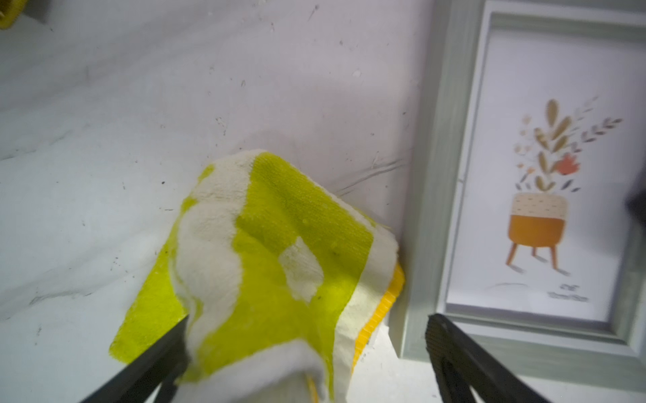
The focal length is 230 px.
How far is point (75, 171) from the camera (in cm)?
15.1
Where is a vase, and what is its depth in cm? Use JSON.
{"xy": [539, 210], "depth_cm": 12.7}
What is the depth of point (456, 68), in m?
0.121
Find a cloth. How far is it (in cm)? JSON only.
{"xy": [254, 210], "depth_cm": 10.4}
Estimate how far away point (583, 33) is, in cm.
11.5
